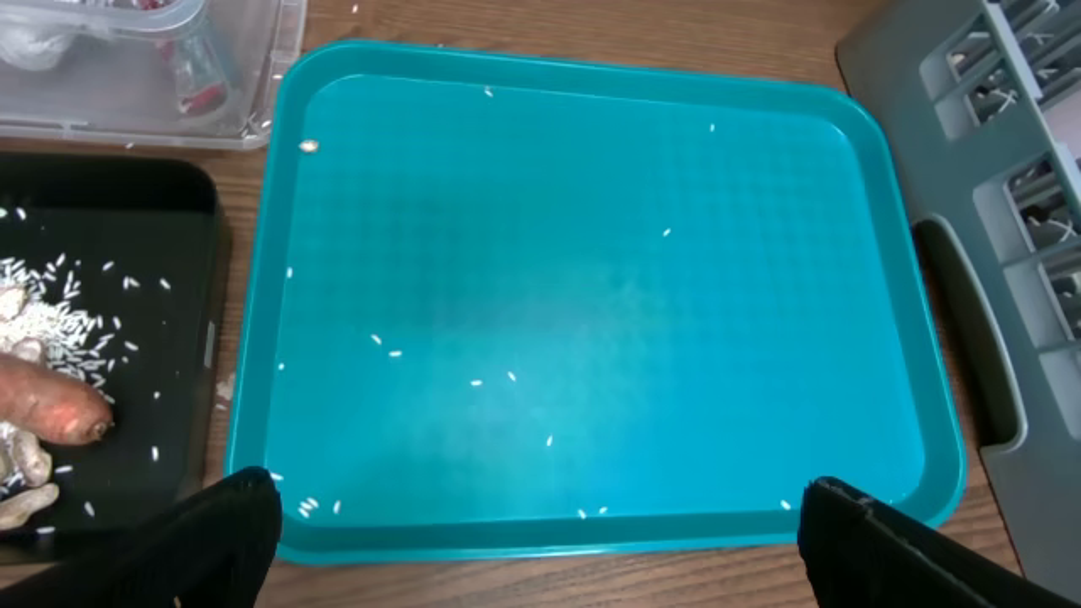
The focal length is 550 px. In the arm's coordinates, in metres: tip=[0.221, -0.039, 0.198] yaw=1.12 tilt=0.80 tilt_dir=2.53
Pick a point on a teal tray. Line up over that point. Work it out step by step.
Teal tray: pixel (586, 336)
Going straight down, the gripper lands at: (471, 493)
Error right in the picture ~ 0.064 m
Error up in the picture ~ 0.089 m
Picture right, in the arm's axes = (cos(yaw), sin(yaw)) = (cos(1.12), sin(1.12)) = (0.436, 0.900)
Picture up, in the arm's axes = (-sin(yaw), cos(yaw)) = (-0.900, 0.436)
Move = error right * picture right + error up * picture up = 0.064 * (0.436, 0.900) + 0.089 * (-0.900, 0.436) = (-0.052, 0.096) m
New position = tip + move = (0.221, -0.039) + (-0.052, 0.096) = (0.169, 0.057) m
Distance to move = sqrt((-0.052)**2 + 0.096**2) = 0.109 m
Already lined up (within 0.02 m)? 0.109 >= 0.02, so no
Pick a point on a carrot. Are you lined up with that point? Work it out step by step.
Carrot: pixel (51, 404)
Going straight down, the gripper lands at: (471, 493)
Error right in the picture ~ -0.190 m
Error up in the picture ~ 0.035 m
Picture right, in the arm's axes = (cos(yaw), sin(yaw)) = (cos(1.12), sin(1.12)) = (0.436, 0.900)
Picture up, in the arm's axes = (-sin(yaw), cos(yaw)) = (-0.900, 0.436)
Move = error right * picture right + error up * picture up = -0.190 * (0.436, 0.900) + 0.035 * (-0.900, 0.436) = (-0.114, -0.156) m
New position = tip + move = (0.221, -0.039) + (-0.114, -0.156) = (0.107, -0.195) m
Distance to move = sqrt((-0.114)**2 + (-0.156)**2) = 0.193 m
Lined up (within 0.02 m)? 0.193 >= 0.02, so no
